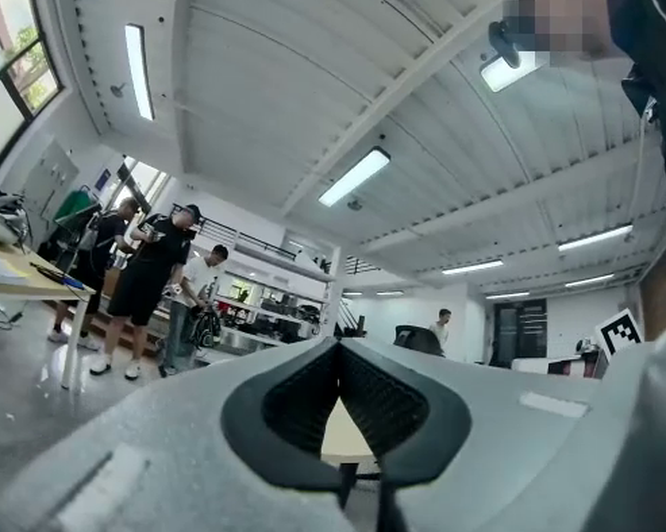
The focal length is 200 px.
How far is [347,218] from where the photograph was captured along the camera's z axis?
3.530m

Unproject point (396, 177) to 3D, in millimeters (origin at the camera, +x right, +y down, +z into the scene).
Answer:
(788, -1076, 2287)

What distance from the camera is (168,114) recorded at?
69.26 inches

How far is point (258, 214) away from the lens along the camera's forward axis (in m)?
3.467

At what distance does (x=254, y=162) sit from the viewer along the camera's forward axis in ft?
8.378

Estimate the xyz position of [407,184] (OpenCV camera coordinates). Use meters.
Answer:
(0.948, -1.019, 2.353)

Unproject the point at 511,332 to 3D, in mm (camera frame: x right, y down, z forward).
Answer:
(5291, 2174, 4930)

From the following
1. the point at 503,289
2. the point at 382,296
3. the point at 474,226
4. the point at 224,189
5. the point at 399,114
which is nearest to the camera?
the point at 399,114

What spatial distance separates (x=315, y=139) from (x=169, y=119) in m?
2.093

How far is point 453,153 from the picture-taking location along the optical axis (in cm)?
171.7

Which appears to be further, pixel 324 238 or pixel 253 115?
pixel 324 238

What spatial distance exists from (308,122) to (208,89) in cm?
116.4

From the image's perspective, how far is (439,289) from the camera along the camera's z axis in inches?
206.12

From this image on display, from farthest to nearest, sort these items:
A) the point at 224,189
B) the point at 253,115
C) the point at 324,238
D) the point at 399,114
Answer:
the point at 324,238
the point at 224,189
the point at 253,115
the point at 399,114

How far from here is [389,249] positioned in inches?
169.45

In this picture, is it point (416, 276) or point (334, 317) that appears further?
point (416, 276)

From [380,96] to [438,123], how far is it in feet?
1.967

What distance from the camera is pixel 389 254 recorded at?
4611 mm

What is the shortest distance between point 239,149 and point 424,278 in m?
4.874

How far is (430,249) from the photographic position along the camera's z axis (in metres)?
3.896

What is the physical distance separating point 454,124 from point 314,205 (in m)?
2.449

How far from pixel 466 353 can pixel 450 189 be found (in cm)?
424.0

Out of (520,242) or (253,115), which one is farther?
(520,242)
